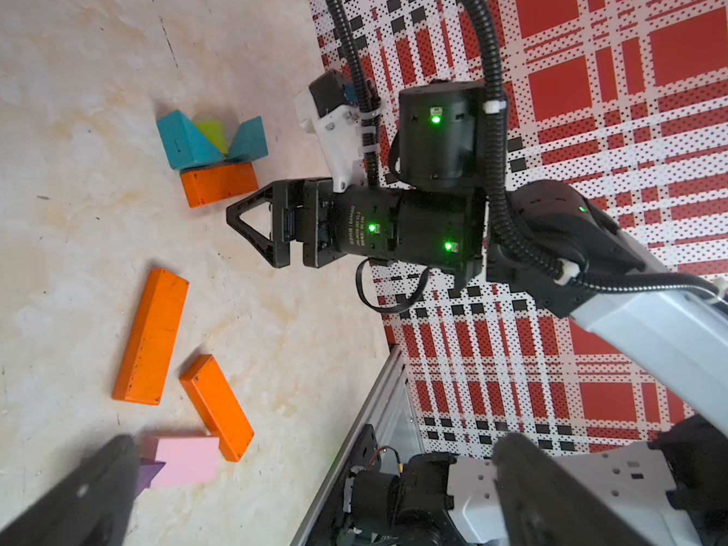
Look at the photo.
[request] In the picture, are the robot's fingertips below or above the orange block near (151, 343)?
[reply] In the picture, the robot's fingertips are below the orange block near (151, 343).
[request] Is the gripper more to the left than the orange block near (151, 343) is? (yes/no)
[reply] no
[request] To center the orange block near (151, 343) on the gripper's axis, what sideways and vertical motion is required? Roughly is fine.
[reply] It's 5 inches left and 3 inches down.
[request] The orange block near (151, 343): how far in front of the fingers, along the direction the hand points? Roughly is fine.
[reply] 6 inches or so.
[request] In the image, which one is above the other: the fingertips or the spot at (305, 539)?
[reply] In the image, the fingertips are above the spot at (305, 539).
